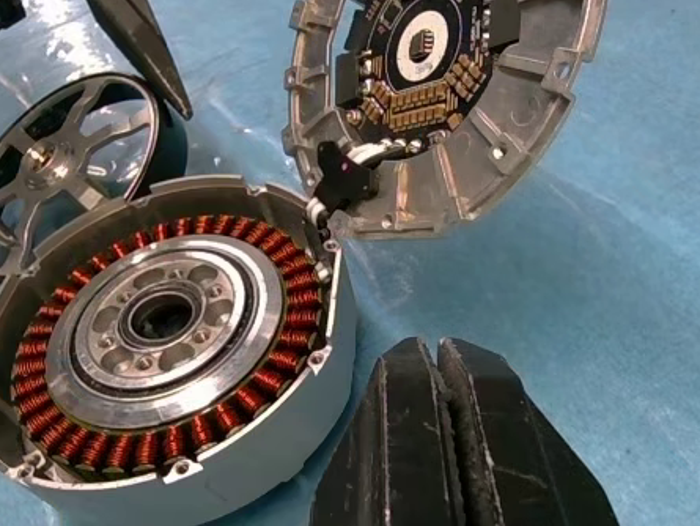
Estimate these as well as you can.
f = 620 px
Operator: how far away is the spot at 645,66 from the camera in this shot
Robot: 23.4 cm
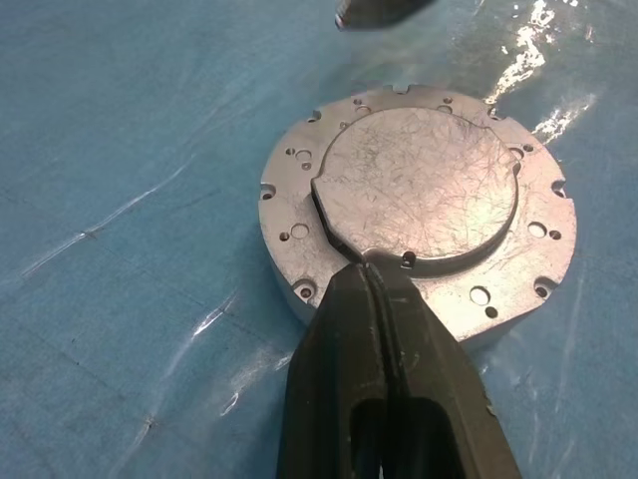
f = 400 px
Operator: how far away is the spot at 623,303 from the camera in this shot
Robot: 14.4 cm
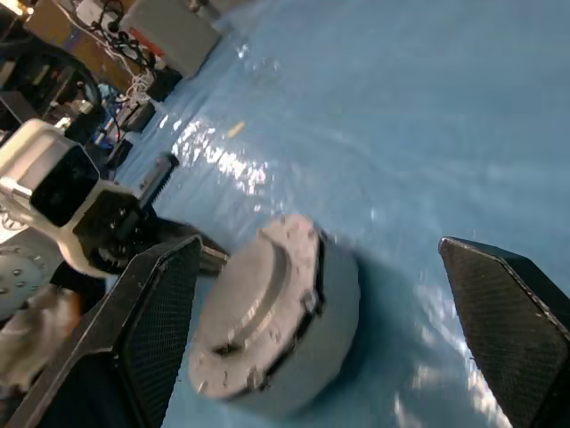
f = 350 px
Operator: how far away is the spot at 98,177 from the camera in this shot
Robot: 21.6 cm
